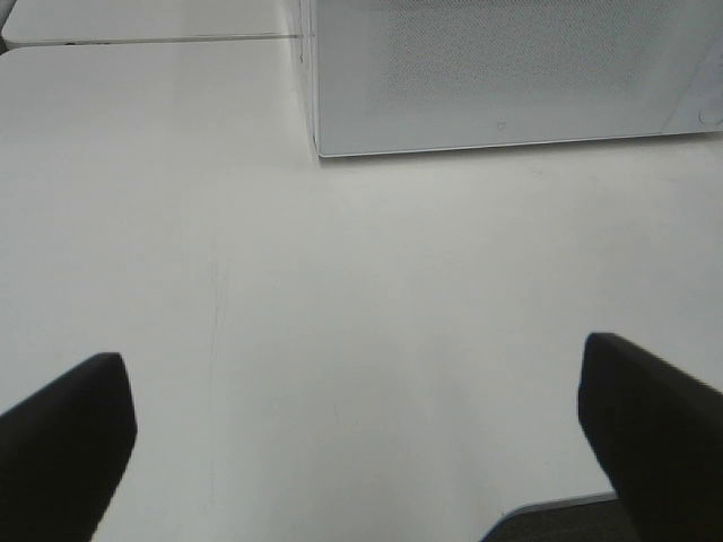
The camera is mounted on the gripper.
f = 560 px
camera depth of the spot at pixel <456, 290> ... 443 millimeters
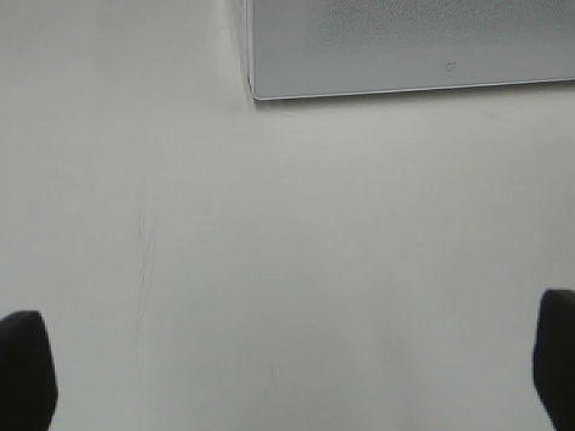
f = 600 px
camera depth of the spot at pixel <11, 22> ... 627 millimeters
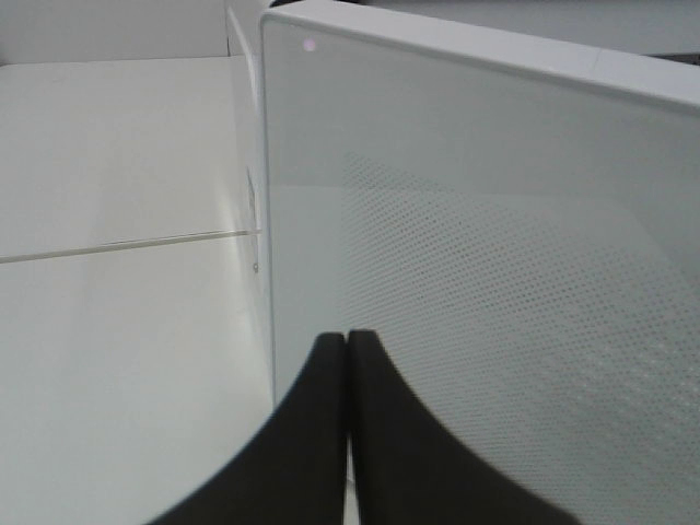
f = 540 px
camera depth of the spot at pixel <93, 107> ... 829 millimeters
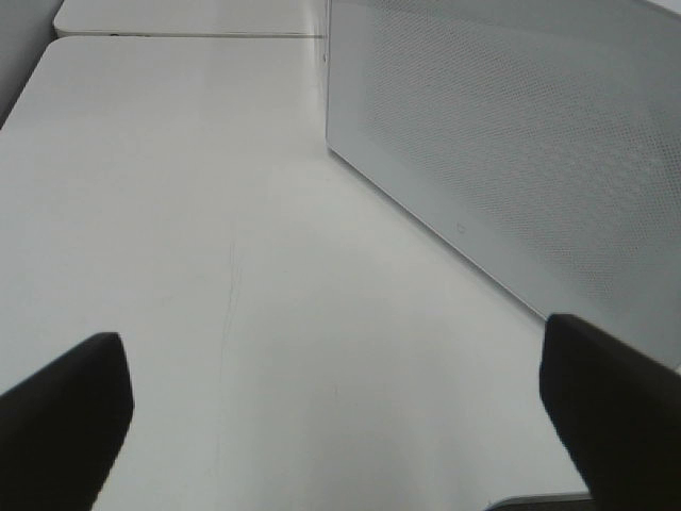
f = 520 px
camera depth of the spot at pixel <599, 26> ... 279 millimeters
